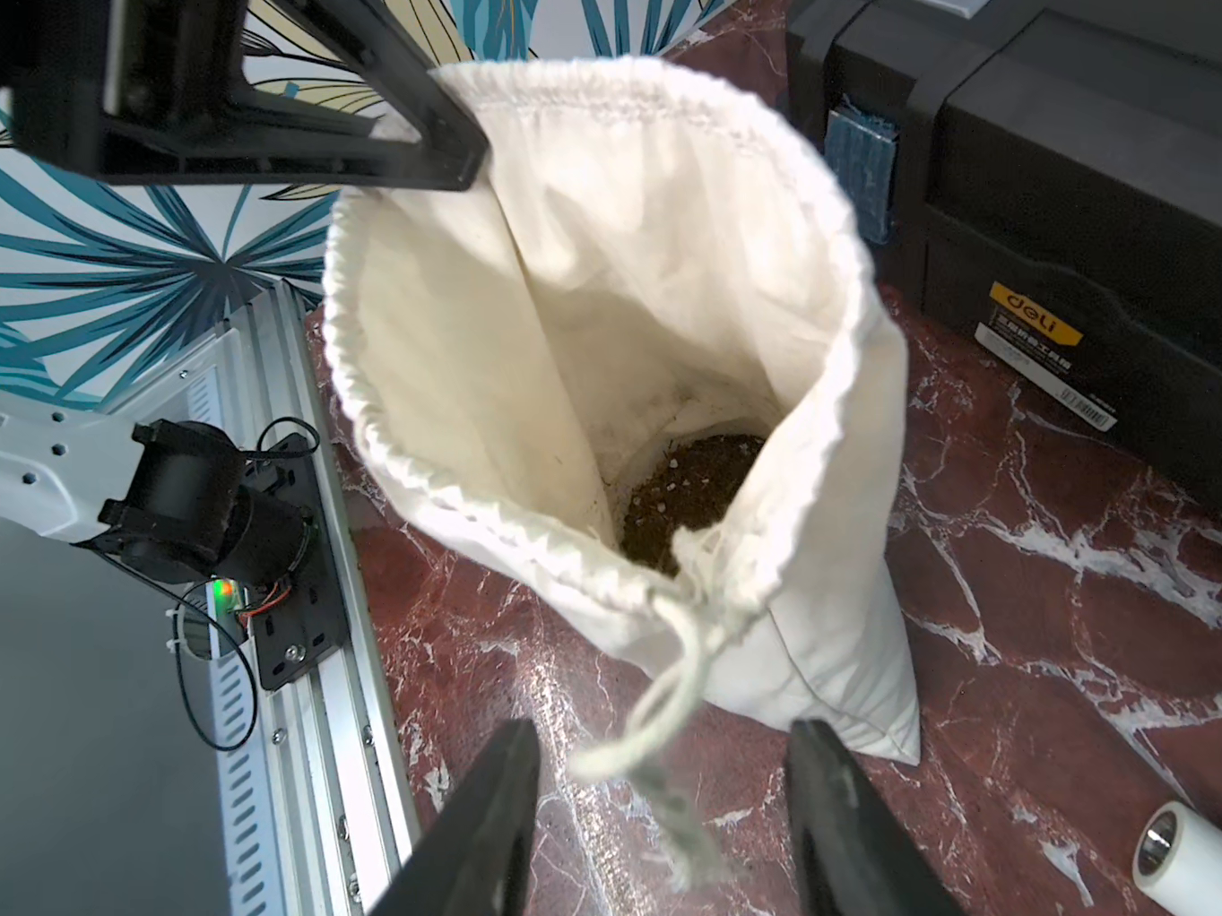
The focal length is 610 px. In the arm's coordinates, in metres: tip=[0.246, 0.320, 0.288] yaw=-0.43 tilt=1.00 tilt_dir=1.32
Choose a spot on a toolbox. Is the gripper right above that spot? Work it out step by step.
Toolbox: at (1166, 113)
Spot straight below the gripper: (797, 765)
Gap right in the picture ≈ 0.168 m
Gap up in the picture ≈ 0.197 m
Picture right, in the arm's axes = (cos(yaw), sin(yaw)) = (cos(-0.43), sin(-0.43)) = (0.909, -0.417)
Picture up, in the arm's axes = (-sin(yaw), cos(yaw)) = (0.417, 0.909)
Move = gap right × picture right + gap up × picture up = 0.168 × (0.909, -0.417) + 0.197 × (0.417, 0.909) = (0.235, 0.109) m
Goal = tip + move = (0.246, 0.320) + (0.235, 0.109) = (0.481, 0.429) m
Distance to move = √(0.235² + 0.109²) = 0.259 m
Lined up (within 0.02 m)? 0.259 ≥ 0.02, so no
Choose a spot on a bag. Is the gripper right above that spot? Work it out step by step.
Bag: at (593, 311)
Spot straight below the gripper: (797, 765)
Gap right in the picture ≈ -0.033 m
Gap up in the picture ≈ 0.113 m
Picture right, in the arm's axes = (cos(yaw), sin(yaw)) = (cos(-0.43), sin(-0.43)) = (0.909, -0.417)
Picture up, in the arm's axes = (-sin(yaw), cos(yaw)) = (0.417, 0.909)
Move = gap right × picture right + gap up × picture up = -0.033 × (0.909, -0.417) + 0.113 × (0.417, 0.909) = (0.017, 0.116) m
Goal = tip + move = (0.246, 0.320) + (0.017, 0.116) = (0.263, 0.436) m
Distance to move = √(0.017² + 0.116²) = 0.117 m
Lined up (within 0.02 m)? 0.117 ≥ 0.02, so no
